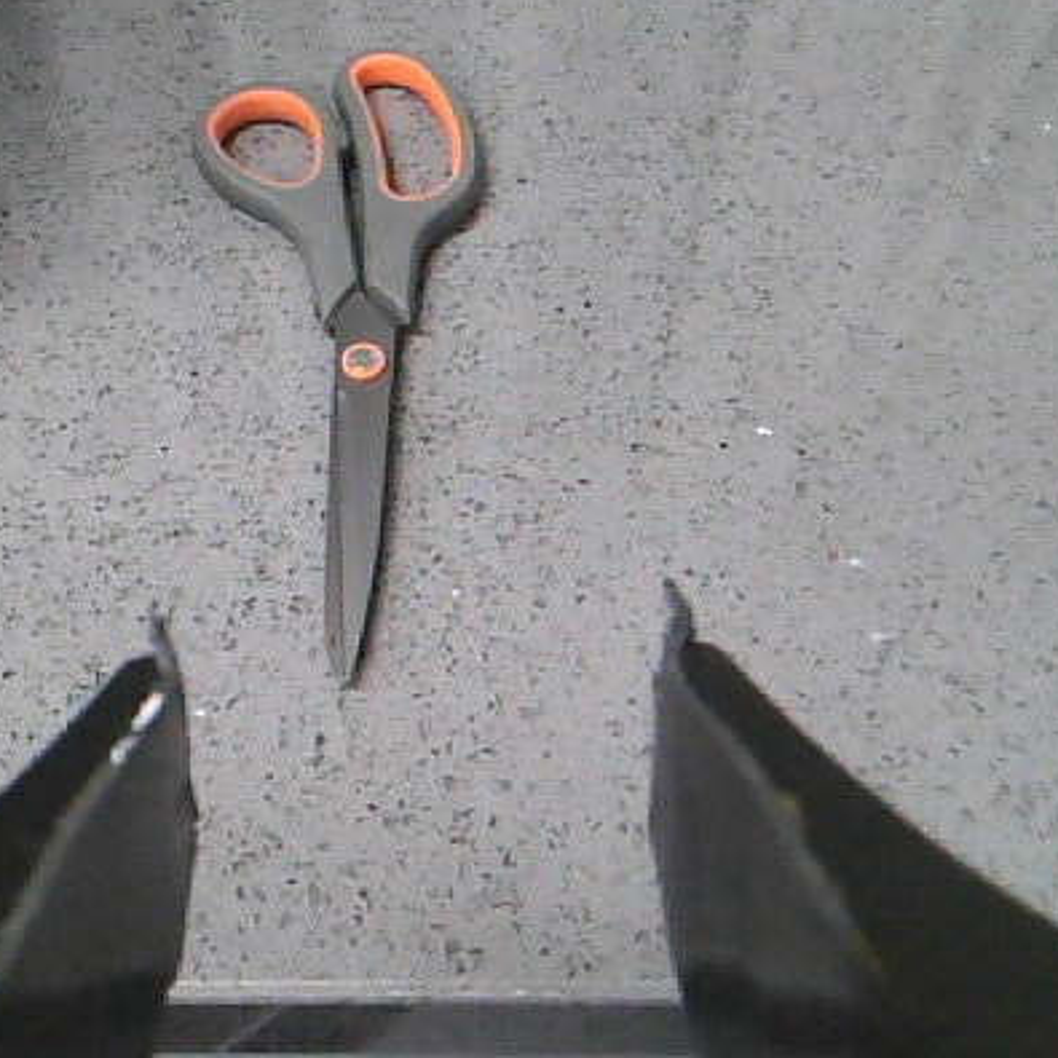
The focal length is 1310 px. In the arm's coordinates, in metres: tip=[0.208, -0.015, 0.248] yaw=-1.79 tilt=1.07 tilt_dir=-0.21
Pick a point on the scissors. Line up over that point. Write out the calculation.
Scissors: at (349, 282)
Where the gripper would land: below the picture
Offset right in the picture: about -0.017 m
Offset up in the picture: about 0.183 m
Picture right, in the arm's axes = (cos(yaw), sin(yaw)) = (cos(-1.79), sin(-1.79)) = (-0.217, -0.976)
Picture up, in the arm's axes = (-sin(yaw), cos(yaw)) = (0.976, -0.217)
Move = offset right * picture right + offset up * picture up = -0.017 * (-0.217, -0.976) + 0.183 * (0.976, -0.217) = (0.182, -0.023) m
Target = tip + move = (0.208, -0.015) + (0.182, -0.023) = (0.390, -0.038) m
Distance to move = sqrt(0.182^2 + (-0.023)^2) = 0.183 m
Lined up before the move (within 0.02 m)? 0.183 >= 0.02, so no
